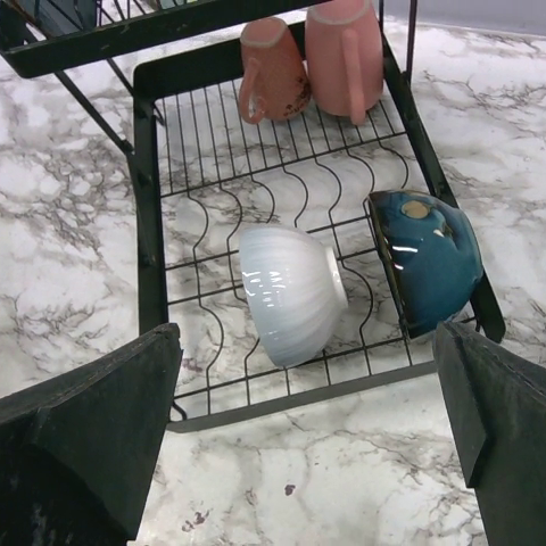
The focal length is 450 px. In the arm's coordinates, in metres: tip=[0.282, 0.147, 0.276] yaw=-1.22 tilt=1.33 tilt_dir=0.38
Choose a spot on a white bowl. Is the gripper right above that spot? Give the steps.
White bowl: at (290, 272)
Going straight down, the gripper lands at: (359, 433)
Offset right in the image ≈ -0.037 m
Offset up in the image ≈ 0.094 m
Image right, in the arm's axes = (cos(yaw), sin(yaw)) = (cos(-1.22), sin(-1.22)) = (0.344, -0.939)
Image up, in the arm's axes = (-sin(yaw), cos(yaw)) = (0.939, 0.344)
Move = offset right · image right + offset up · image up = -0.037 · (0.344, -0.939) + 0.094 · (0.939, 0.344) = (0.076, 0.067) m
New position = tip + move = (0.282, 0.147) + (0.076, 0.067) = (0.358, 0.214) m
Length of the move = √(0.076² + 0.067²) = 0.101 m
Lined up (within 0.02 m)? 0.101 ≥ 0.02, so no
